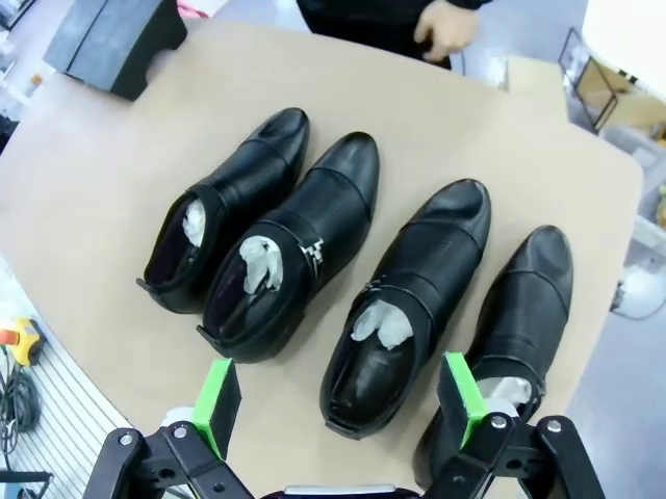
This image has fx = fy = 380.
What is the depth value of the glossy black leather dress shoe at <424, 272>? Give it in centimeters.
Looks like 30.3 cm.
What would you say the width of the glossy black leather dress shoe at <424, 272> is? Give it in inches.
Looks like 2.8 in.
